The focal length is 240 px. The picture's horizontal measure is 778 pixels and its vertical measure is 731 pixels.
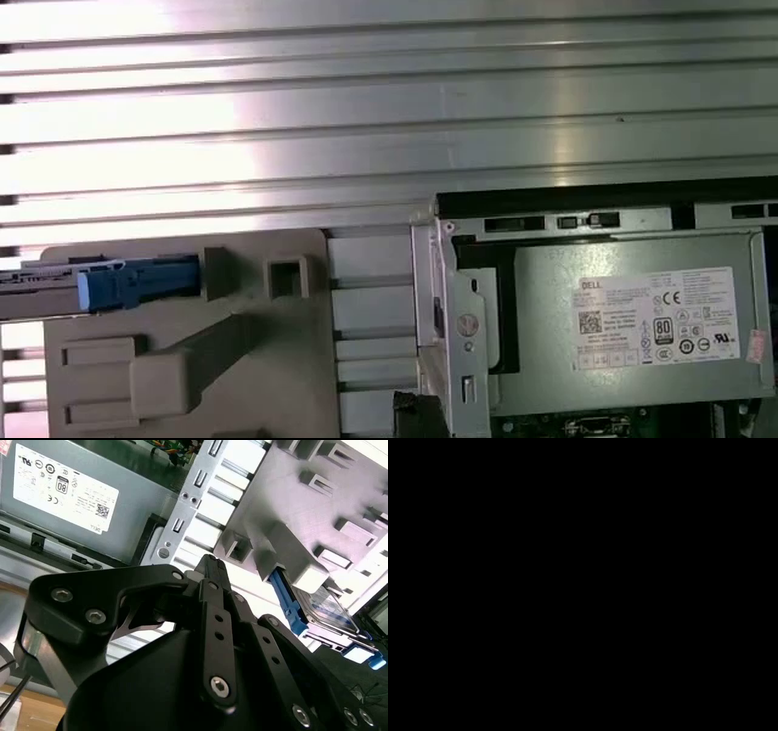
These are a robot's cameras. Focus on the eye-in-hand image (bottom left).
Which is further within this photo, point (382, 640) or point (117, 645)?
point (382, 640)

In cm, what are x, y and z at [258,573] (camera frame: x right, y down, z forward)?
(10.3, -1.6, 37.6)

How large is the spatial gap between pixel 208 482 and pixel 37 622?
13.8 cm

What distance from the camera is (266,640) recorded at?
97mm

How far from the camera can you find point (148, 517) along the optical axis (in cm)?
19.6

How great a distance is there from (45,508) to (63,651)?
6.74 inches

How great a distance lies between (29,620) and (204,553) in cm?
32.4

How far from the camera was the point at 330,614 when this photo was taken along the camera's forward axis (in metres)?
0.29

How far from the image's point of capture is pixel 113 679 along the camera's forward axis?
0.198 ft

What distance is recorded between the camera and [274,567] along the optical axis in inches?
13.50

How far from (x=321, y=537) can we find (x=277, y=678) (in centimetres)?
34.2

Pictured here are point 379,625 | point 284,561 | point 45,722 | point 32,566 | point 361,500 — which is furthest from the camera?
point 379,625

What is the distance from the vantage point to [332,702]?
81 mm

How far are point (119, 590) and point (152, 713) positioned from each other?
46 mm

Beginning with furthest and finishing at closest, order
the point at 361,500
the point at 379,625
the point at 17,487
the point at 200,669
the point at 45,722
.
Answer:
1. the point at 379,625
2. the point at 45,722
3. the point at 361,500
4. the point at 17,487
5. the point at 200,669

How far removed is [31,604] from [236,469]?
0.31 metres

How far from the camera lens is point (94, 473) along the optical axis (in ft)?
0.59

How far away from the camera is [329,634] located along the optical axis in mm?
260

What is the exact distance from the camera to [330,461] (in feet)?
0.99

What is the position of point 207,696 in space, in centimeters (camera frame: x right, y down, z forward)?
(0.4, 2.8, 6.0)

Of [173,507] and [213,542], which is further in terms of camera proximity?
[213,542]

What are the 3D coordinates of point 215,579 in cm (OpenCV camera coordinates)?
(1.3, -0.3, 13.9)

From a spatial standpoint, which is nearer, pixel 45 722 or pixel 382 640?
pixel 45 722
